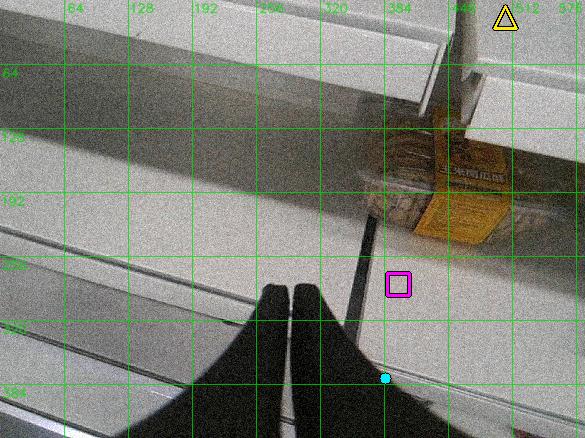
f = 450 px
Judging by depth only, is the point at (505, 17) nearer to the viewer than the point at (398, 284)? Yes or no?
yes
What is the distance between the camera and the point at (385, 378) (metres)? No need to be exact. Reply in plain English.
It's 0.07 m away.
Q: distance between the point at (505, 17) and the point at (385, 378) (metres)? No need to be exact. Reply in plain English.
Looks like 0.22 m.
